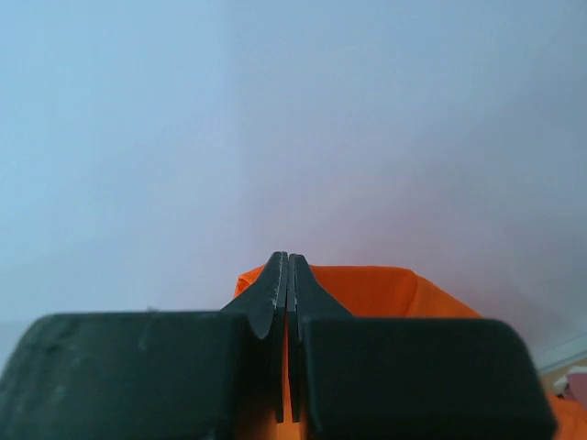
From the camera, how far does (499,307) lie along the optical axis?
20.17 inches

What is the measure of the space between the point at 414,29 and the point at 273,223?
9.96 inches

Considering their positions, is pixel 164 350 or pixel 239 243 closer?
pixel 164 350

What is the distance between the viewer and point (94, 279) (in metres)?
0.52

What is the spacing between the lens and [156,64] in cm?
34.1

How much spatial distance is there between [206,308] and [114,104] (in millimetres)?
313

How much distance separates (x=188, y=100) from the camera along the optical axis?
361 mm

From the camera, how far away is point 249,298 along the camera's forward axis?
95 millimetres

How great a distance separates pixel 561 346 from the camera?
0.55 m

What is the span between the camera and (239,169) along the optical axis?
1.323 ft

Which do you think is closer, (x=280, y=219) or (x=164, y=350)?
(x=164, y=350)

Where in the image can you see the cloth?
(385, 292)

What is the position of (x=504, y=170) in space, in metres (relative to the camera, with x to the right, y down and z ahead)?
(0.228, -0.054, 0.387)

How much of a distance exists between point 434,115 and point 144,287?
0.45m

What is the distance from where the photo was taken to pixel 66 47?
33.6 cm

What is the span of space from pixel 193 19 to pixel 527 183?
0.38 meters

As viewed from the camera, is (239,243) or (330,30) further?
(239,243)

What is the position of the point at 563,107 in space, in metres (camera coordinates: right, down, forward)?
(0.261, -0.109, 0.345)
